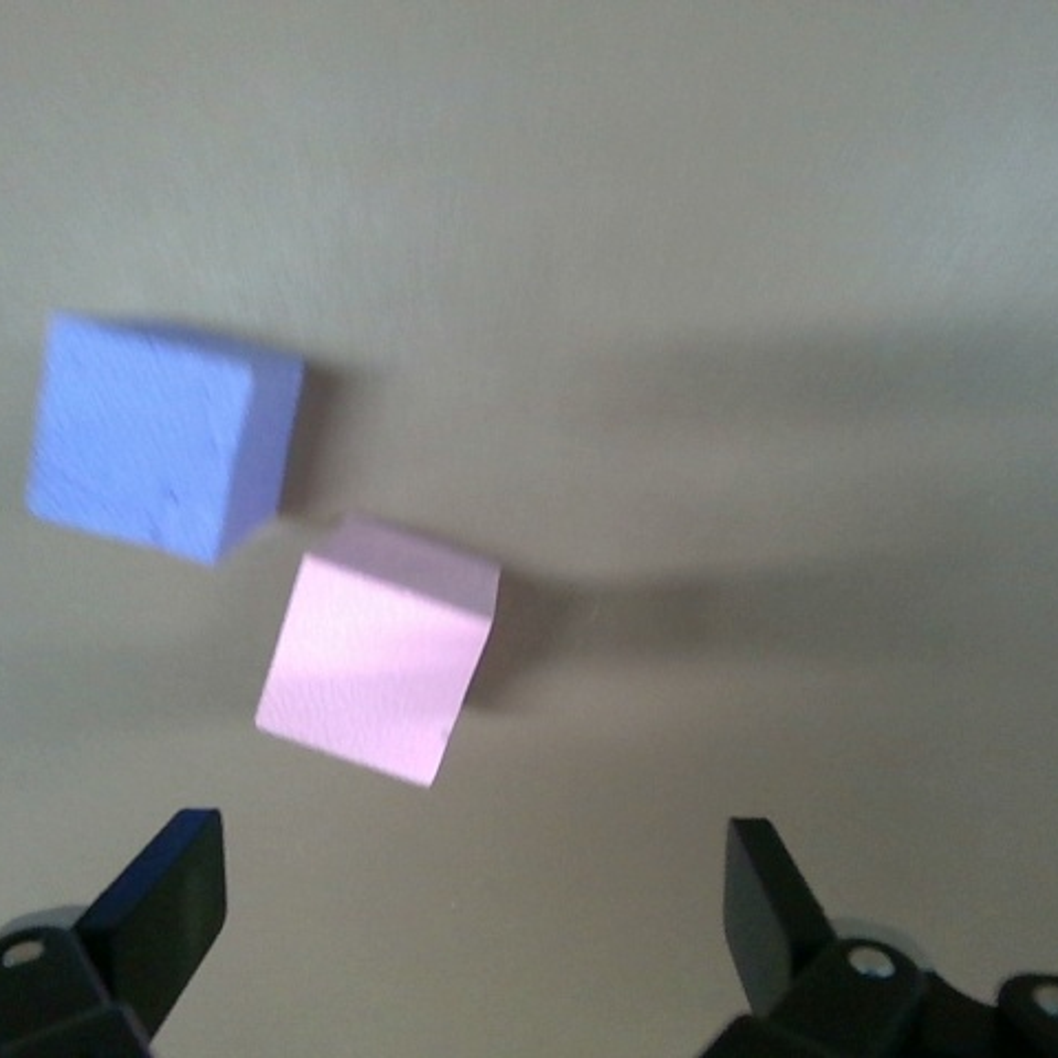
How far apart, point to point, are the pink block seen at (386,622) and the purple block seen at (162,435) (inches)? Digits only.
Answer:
3.2
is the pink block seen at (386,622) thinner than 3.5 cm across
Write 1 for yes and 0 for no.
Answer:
0
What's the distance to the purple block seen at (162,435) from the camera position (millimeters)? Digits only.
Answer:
239
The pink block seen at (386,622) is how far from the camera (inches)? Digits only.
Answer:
9.8
